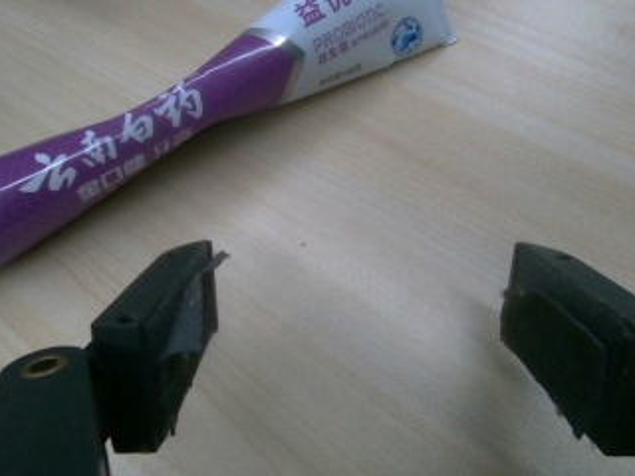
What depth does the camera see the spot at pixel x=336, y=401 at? I'd say 112mm.
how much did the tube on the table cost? Can't tell what the tube cost from the photo.
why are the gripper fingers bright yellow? They aren't yellow, the gripper fingers are black.
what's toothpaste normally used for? It's used with a toothbrush to clean teeth.
